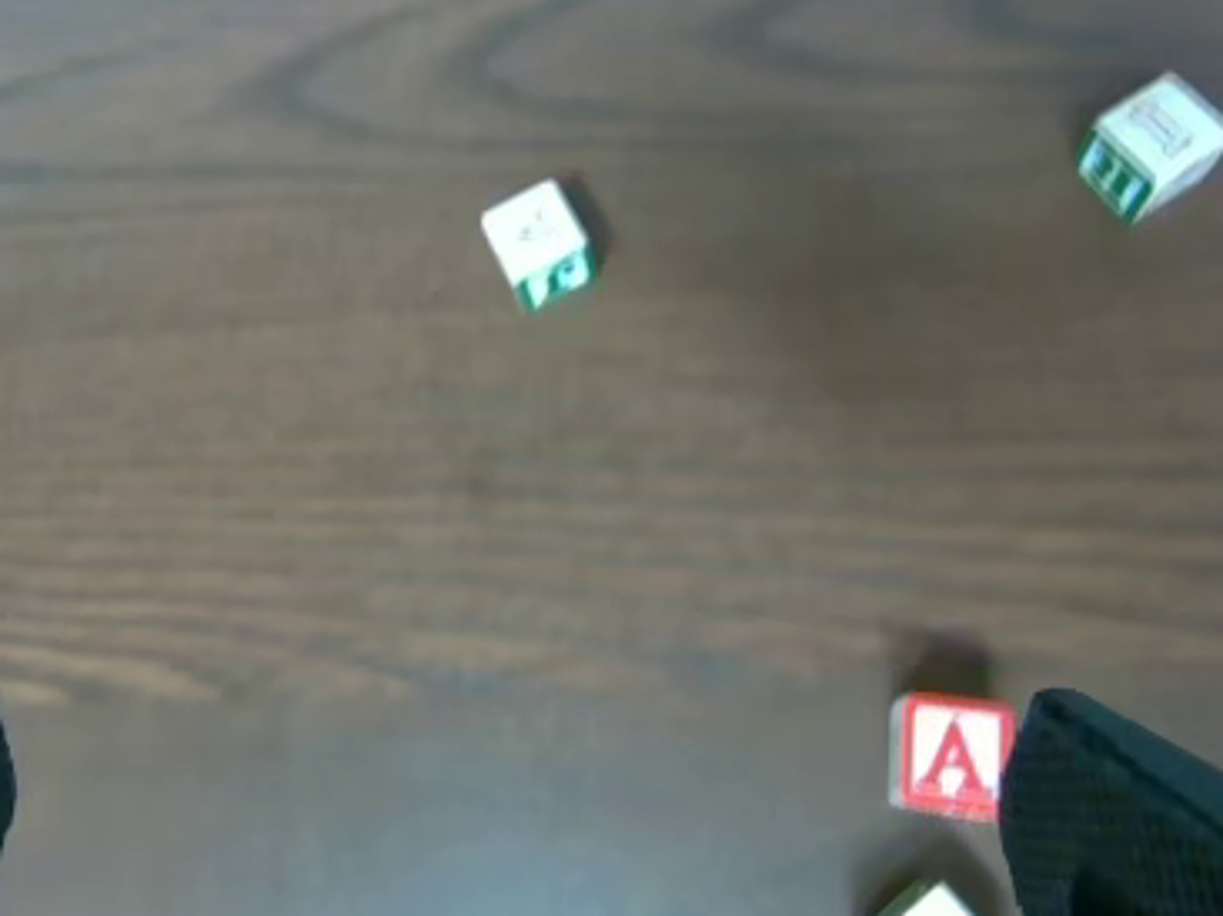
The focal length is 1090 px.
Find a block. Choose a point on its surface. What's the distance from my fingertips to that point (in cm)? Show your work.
Where the fingertips would meet: pixel (485, 743), depth: about 9.5 cm
Block: pixel (950, 730), depth: about 30.6 cm
Ahead = object depth - fingertip depth = 30.6 - 9.5 = 21.1 cm
Right of the fingertips: about 13.0 cm
Down from the fingertips: about 7.1 cm
Total distance = sqrt(ahead^2 + right^2 + down^2) = sqrt(21.1^2 + 13.0^2 + 7.1^2) = 25.8 cm
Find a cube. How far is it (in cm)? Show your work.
Position in the image: (1161, 138)
Edges: (1114, 110), (1189, 185)
Size in pixels = sqrt((1189 - 1114)^2 + (185 - 110)^2) = 106 px
Actual size: about 3.4 cm
Depth = focal length * actual size / size in pixels = 1090 * 3.4 / 106 = 35.0 cm
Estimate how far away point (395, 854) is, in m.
0.35
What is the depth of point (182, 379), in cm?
43.3
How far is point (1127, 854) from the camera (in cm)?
7.7
